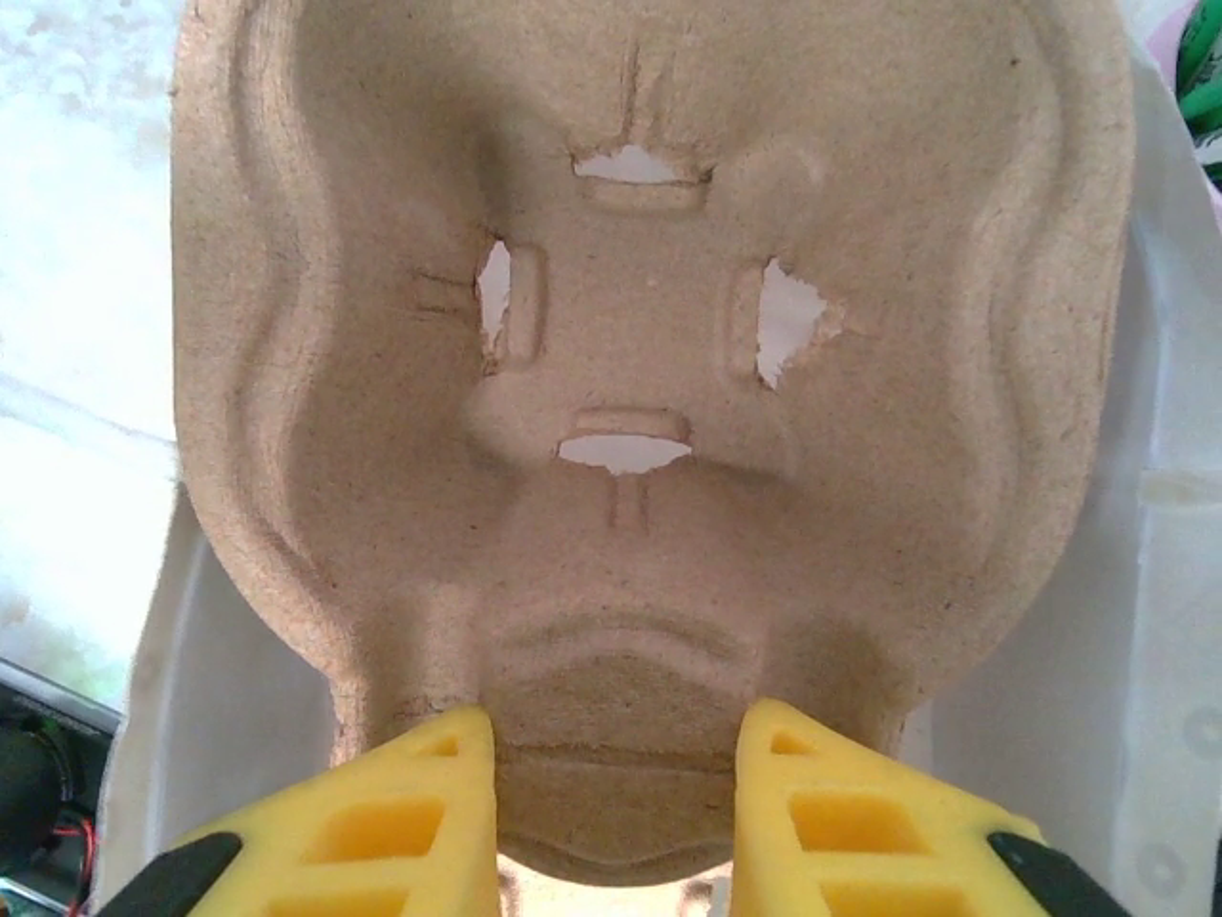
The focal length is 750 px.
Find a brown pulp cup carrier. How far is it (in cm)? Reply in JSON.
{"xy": [863, 520], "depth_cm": 9.8}
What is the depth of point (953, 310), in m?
0.085
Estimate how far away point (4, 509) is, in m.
0.362
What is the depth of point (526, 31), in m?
0.091
